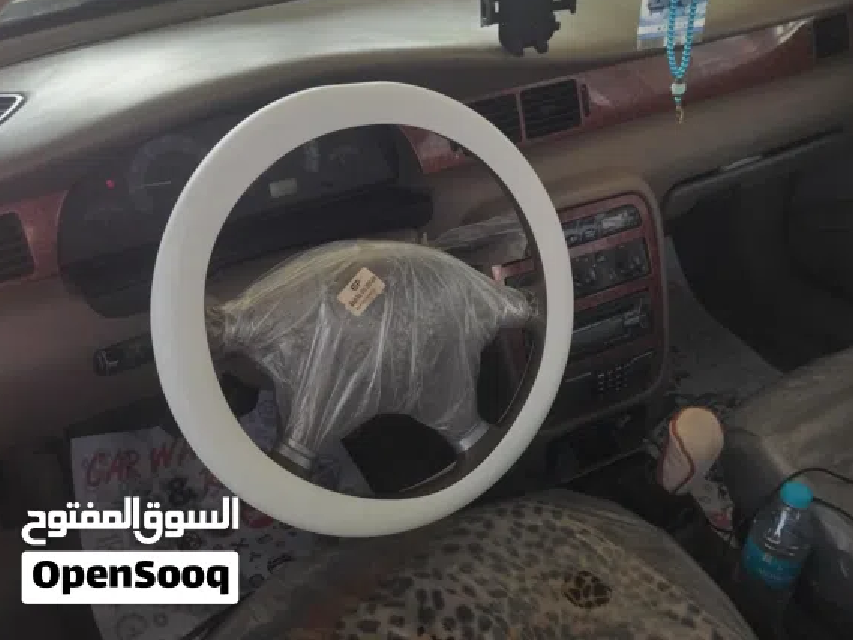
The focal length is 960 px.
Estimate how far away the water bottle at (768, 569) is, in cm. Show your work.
Edges: (799, 480), (753, 627)
Physical size ~ 15.5 cm
Size in pixels = sqrt((799 - 753)**2 + (627 - 480)**2) = 154 px
Depth = focal length * physical size / size in pixels = 960 * 15.5 / 154 = 96.6 cm
